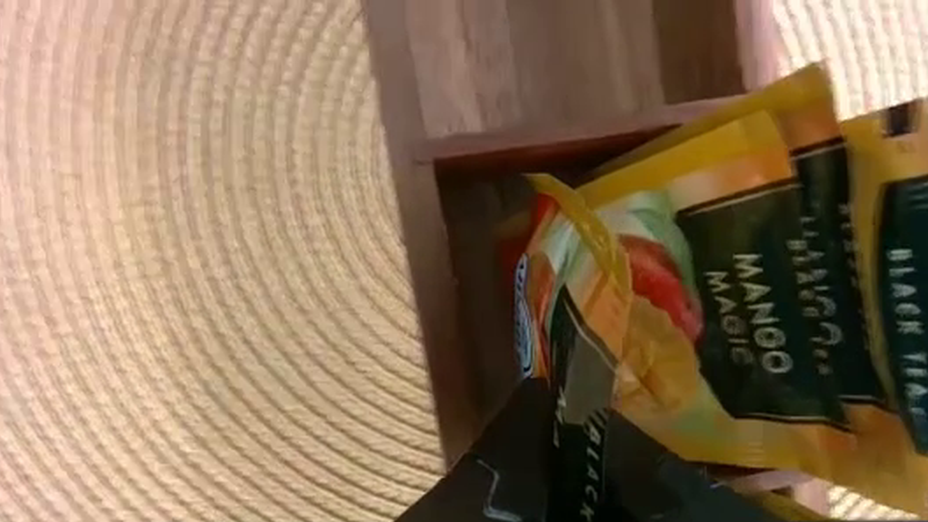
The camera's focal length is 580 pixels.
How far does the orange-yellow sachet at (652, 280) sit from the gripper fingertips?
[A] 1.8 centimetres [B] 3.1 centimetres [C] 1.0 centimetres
B
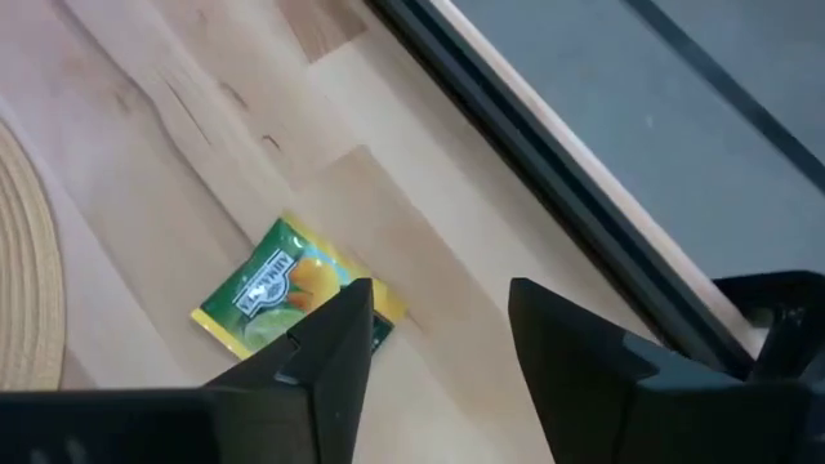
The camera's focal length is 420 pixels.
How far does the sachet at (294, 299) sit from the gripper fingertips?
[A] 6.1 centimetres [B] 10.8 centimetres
B
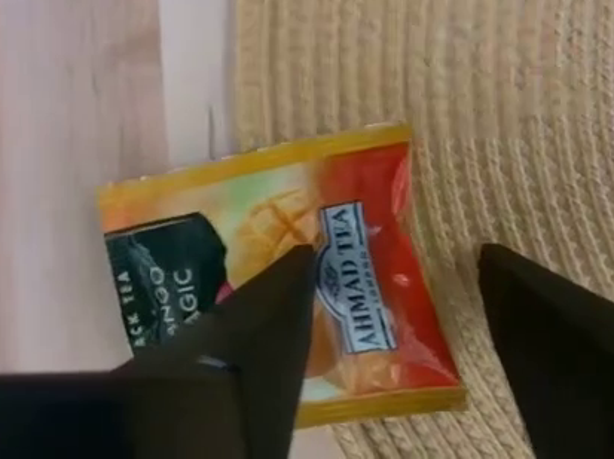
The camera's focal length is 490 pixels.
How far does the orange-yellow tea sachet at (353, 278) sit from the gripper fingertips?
1.5 centimetres.
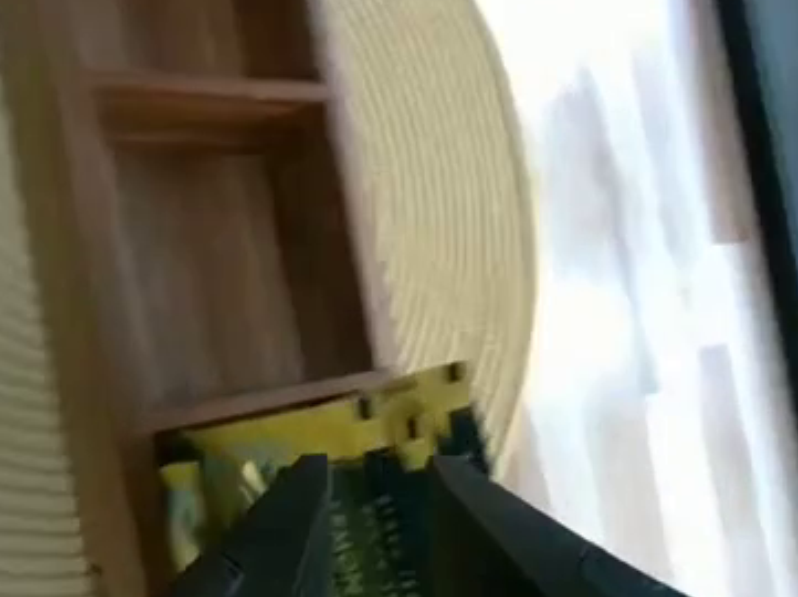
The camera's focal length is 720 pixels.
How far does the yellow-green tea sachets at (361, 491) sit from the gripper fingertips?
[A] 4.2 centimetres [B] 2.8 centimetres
A
